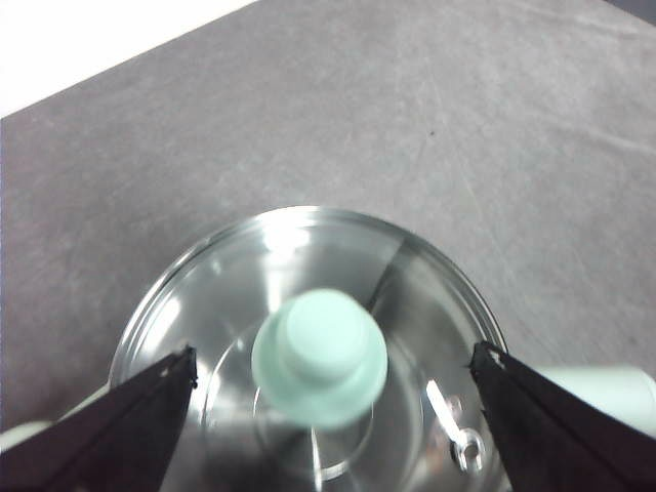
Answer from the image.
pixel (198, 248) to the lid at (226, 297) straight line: 27 mm
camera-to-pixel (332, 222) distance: 232 mm
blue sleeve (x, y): No blue sleeve in view
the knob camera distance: 149 mm
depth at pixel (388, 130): 468 mm
